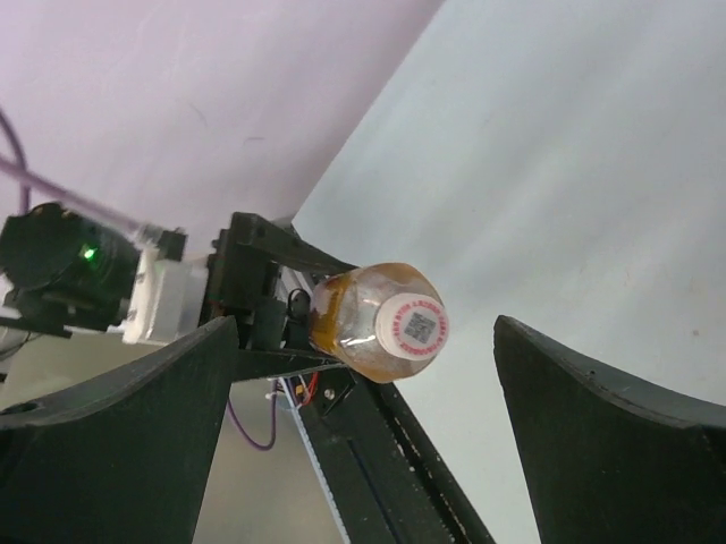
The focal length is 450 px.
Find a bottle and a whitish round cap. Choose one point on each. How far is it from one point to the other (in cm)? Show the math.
Bottle: pixel (379, 317), depth ≈ 21.0 cm
Whitish round cap: pixel (412, 322), depth ≈ 20.7 cm
Gap across the image ≈ 1.5 cm
Depth gap = 21.0 − 20.7 = 0.3 cm
Straight-line distance = √(gap across the image² + depth gap²) = √(1.5² + 0.3²) = 1.5 cm
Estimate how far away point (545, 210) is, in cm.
46.4
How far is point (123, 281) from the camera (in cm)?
28.6
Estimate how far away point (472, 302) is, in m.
0.492
